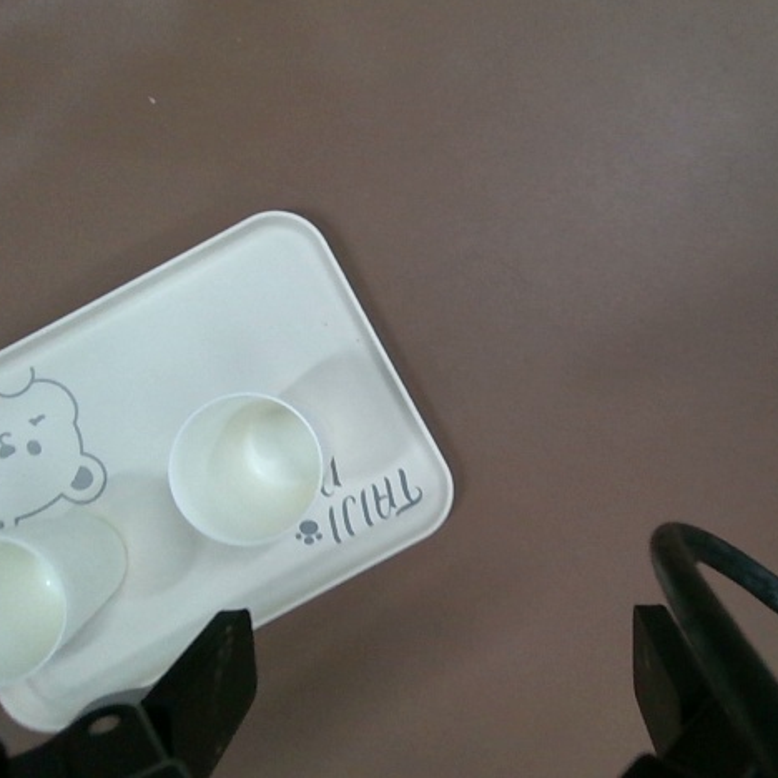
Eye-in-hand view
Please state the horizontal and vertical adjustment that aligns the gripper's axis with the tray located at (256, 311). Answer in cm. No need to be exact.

left 13 cm, then up 8 cm

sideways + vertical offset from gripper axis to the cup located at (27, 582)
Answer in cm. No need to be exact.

left 23 cm, then down 7 cm

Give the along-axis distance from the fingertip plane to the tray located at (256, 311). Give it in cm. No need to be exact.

24 cm

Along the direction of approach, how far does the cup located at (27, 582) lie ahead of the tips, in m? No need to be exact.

0.17 m

